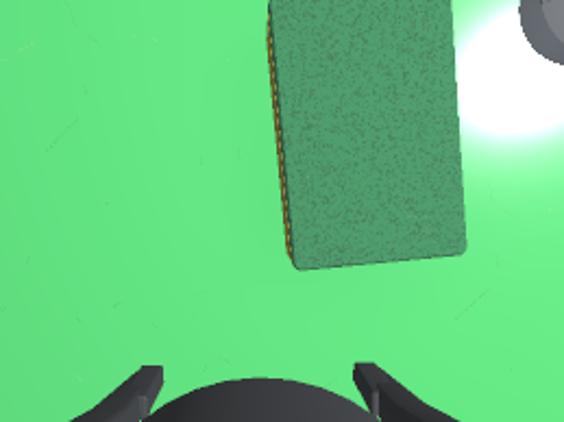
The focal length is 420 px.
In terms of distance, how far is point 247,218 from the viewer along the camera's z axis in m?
0.196

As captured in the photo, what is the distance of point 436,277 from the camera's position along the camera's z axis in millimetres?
202

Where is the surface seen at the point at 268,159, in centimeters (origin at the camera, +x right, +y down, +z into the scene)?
(-0.7, -2.2, 19.6)

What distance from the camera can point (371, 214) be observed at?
0.162 metres

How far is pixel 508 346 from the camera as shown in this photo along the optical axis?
0.205 m

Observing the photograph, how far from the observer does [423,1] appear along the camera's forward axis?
16.1 centimetres

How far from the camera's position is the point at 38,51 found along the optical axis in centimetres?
18.7

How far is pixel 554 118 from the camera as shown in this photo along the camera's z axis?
20.3 cm

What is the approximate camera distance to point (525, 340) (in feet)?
0.675
